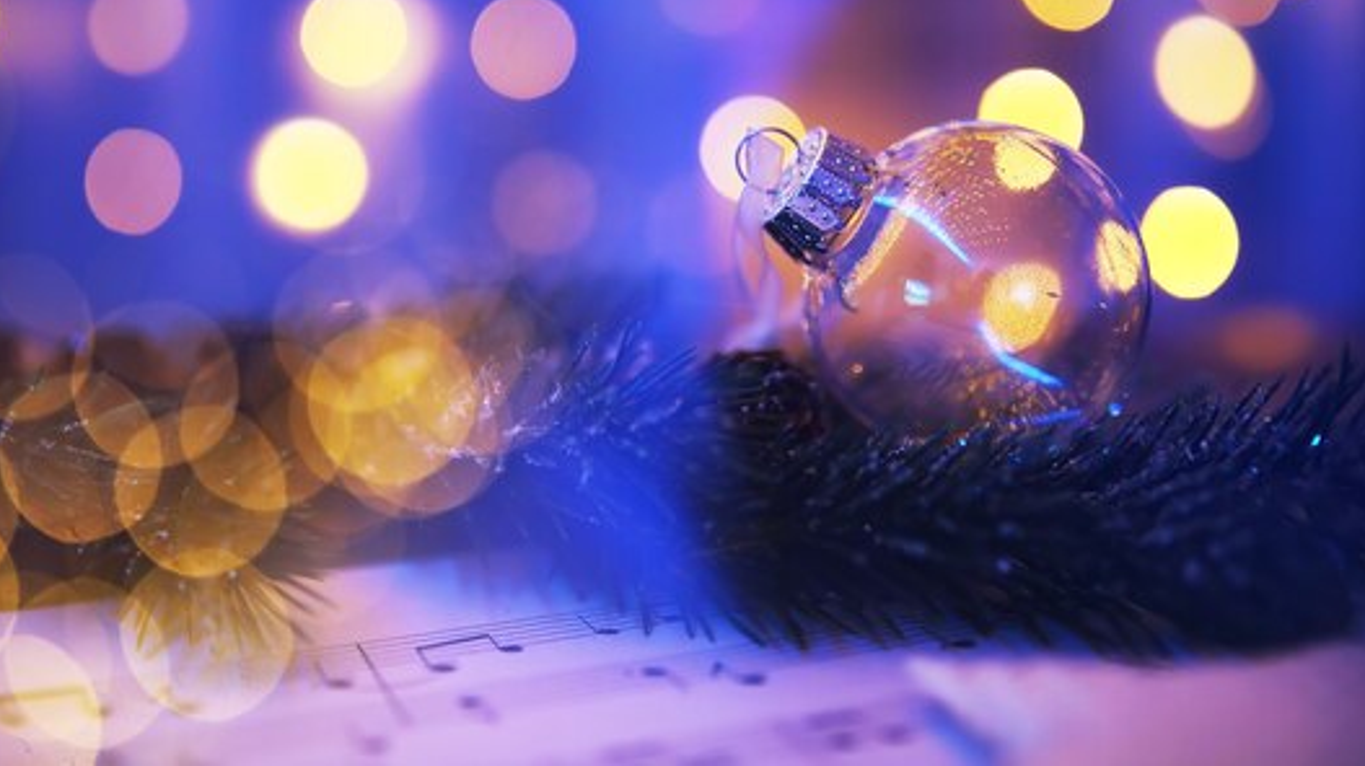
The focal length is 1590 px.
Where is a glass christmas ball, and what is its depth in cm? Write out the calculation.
Location: (964, 278)
Edges: (767, 213), (1143, 335)
Span in pixels = √((1143 - 767)² + (335 - 213)²) = 395 px
True span ≈ 6.7 cm
Distance = focal length · true span / span in pixels = 1590 · 6.7 / 395 = 27.0 cm
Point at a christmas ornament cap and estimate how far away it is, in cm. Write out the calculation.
Location: (819, 195)
Edges: (791, 254), (848, 141)
Span in pixels = √((848 - 791)² + (254 - 141)²) = 127 px
True span ≈ 2.1 cm
Distance = focal length · true span / span in pixels = 1590 · 2.1 / 127 = 26.3 cm
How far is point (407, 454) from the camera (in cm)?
28.4
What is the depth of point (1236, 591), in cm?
22.3
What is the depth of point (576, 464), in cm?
26.7
